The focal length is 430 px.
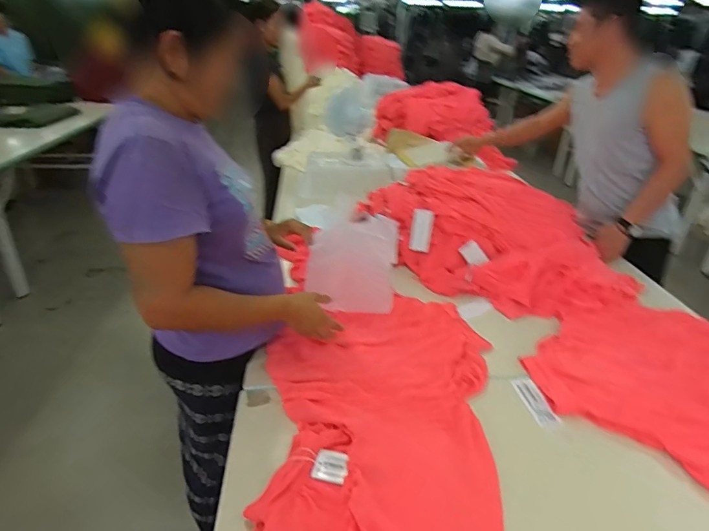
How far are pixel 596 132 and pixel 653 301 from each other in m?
0.56

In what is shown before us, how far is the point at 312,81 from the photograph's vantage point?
6.745ft

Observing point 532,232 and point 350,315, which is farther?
point 532,232

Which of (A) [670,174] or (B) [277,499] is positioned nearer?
(B) [277,499]

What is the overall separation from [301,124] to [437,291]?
1.72 meters

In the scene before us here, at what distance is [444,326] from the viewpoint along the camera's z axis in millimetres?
1030

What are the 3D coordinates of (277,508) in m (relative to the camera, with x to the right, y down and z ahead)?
(-0.112, 0.354, 0.629)

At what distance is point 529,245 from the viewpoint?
1194 millimetres

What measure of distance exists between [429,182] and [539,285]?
426mm

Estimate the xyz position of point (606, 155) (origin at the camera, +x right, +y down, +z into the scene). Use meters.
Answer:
(0.778, -0.341, 1.333)

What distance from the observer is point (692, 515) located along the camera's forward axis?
0.65 m

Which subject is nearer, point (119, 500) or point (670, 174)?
point (670, 174)

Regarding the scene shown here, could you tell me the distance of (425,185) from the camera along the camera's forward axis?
128.4 cm

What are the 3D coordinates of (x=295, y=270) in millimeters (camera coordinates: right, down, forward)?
(-165, 15, 1206)

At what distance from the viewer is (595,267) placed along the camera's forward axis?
1204 mm

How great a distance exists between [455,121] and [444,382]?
149.9cm

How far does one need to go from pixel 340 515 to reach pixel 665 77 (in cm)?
134.3

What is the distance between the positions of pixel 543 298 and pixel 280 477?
787 mm

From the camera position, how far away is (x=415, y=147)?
5.938ft

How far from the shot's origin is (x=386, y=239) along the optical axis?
102.4cm

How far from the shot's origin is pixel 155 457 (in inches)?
71.79

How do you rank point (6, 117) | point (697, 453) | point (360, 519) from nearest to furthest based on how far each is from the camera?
point (360, 519) < point (697, 453) < point (6, 117)

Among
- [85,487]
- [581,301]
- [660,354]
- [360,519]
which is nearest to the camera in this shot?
[360,519]
